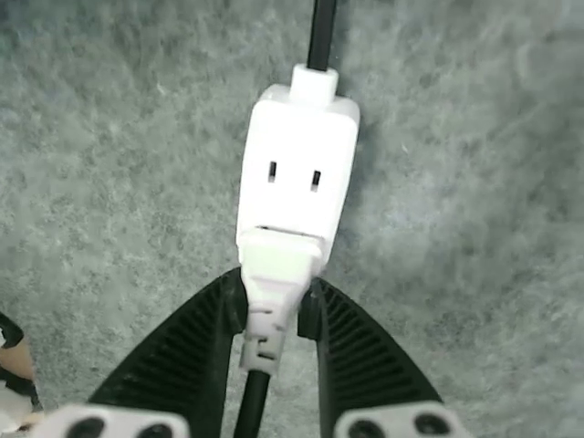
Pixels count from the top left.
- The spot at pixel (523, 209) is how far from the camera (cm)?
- 12.5 centimeters
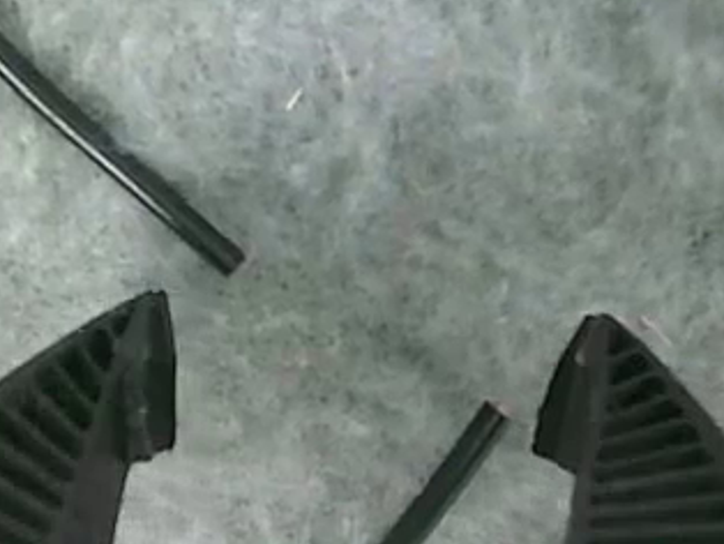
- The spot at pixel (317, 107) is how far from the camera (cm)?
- 13.7 centimeters
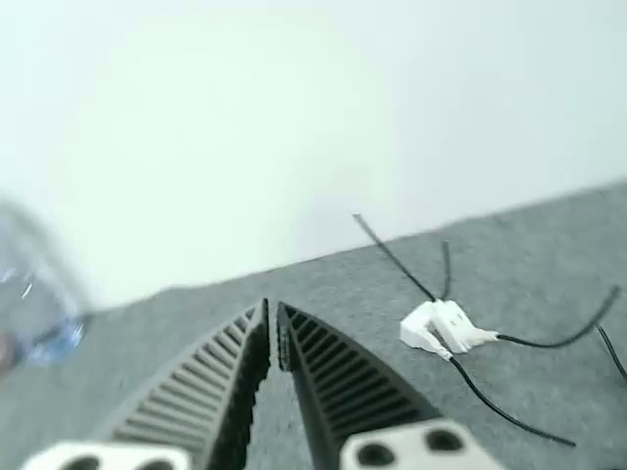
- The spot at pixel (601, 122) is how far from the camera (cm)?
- 63.7 centimeters
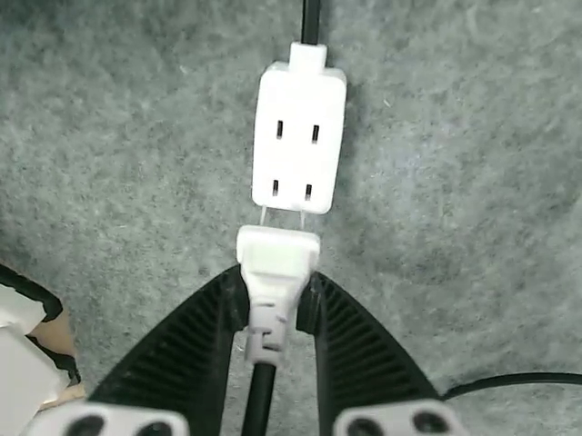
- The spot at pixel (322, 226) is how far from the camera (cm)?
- 17.9 centimeters
